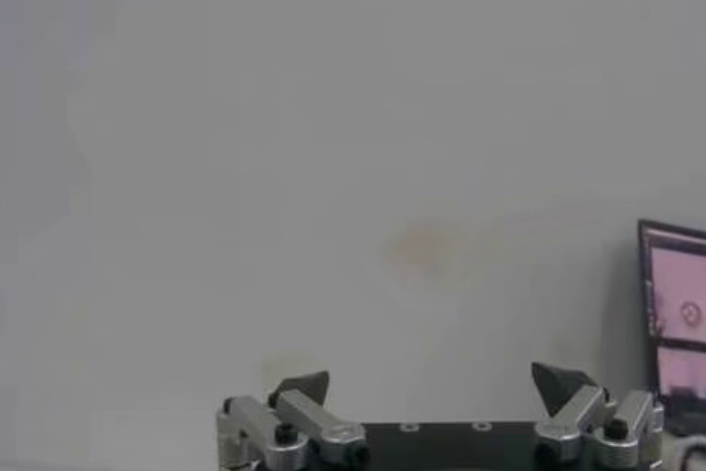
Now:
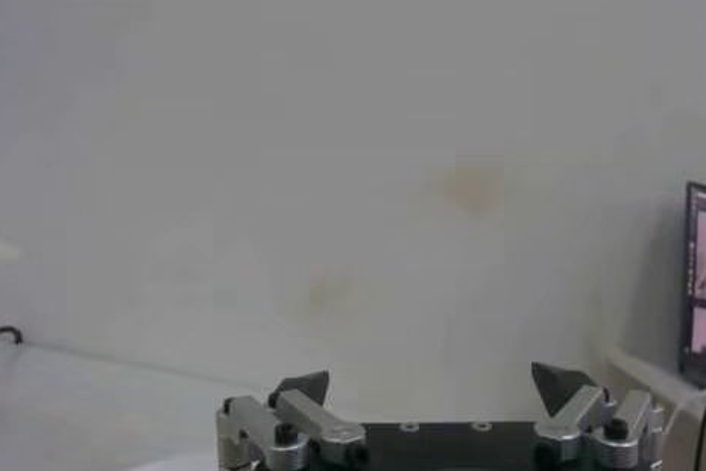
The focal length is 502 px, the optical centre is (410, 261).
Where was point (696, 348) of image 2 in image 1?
[664, 390]
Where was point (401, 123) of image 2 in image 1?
[344, 182]
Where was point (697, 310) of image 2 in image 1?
[661, 350]
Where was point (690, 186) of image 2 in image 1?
[641, 224]
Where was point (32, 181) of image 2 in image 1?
out of view
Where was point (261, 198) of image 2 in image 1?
[201, 270]
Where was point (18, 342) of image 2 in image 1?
out of view
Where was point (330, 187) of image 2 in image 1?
[274, 253]
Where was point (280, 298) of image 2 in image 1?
[227, 375]
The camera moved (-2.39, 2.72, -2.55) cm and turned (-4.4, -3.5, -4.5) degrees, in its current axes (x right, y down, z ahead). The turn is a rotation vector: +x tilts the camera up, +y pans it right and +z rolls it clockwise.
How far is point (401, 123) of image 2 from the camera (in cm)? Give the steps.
In image 1: (344, 182)
Lens distortion: small
Without the rotation = (344, 182) rotated by (4.4, 3.5, 4.5) degrees = (382, 139)
Disparity in x = 382 - 401 = -19 px
Pixels from centre = 382 - 410 = -28 px
Depth = (focal length · move right - pixels from centre · move ahead) / disparity = (502 · (-2.39) - (-28) · (-2.55)) / (-19) = (-1199.78 - 71.4) / (-19) = -1271.18 / (-19) = 66.9 cm
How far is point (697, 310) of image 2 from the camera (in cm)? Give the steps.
In image 1: (661, 350)
Lens distortion: small
Without the rotation = (661, 350) rotated by (4.4, 3.5, 4.5) degrees = (691, 334)
Disparity in y = 334 - 310 = 24 px
Pixels from centre = 334 - 261 = 73 px
Depth = (focal length · move down - pixels from centre · move ahead) / disparity = (502 · 2.72 - 73 · (-2.55)) / 24 = (1365.44 - (-186.15)) / 24 = 1551.59 / 24 = 64.6 cm
